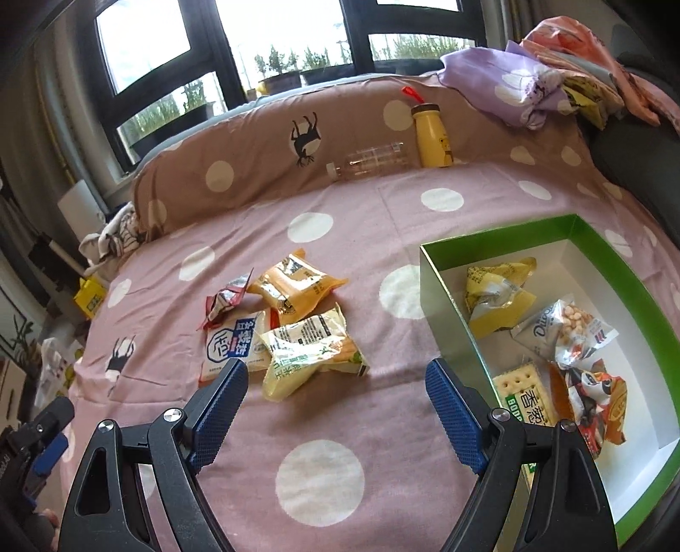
Question: Who is nearer to the camera, the spot at pixel (125, 274) or the spot at pixel (257, 324)?
Answer: the spot at pixel (257, 324)

Question: Who is nearer to the camera, the spot at pixel (315, 311) or the spot at pixel (213, 133)?
Answer: the spot at pixel (315, 311)

Question: Who is nearer to the camera, the spot at pixel (412, 325) or the spot at pixel (251, 469)?
Answer: the spot at pixel (251, 469)

Question: Estimate the camera's range to the spot at pixel (245, 175).
Answer: roughly 50.8 centimeters

Question: Please compute the straight-line distance between the spot at pixel (251, 469) and the spot at pixel (412, 325).
Answer: roughly 19.5 centimeters

Question: Measure how far the spot at pixel (315, 311) and the spot at pixel (125, 274) are from each other.
Answer: roughly 46.9 centimeters

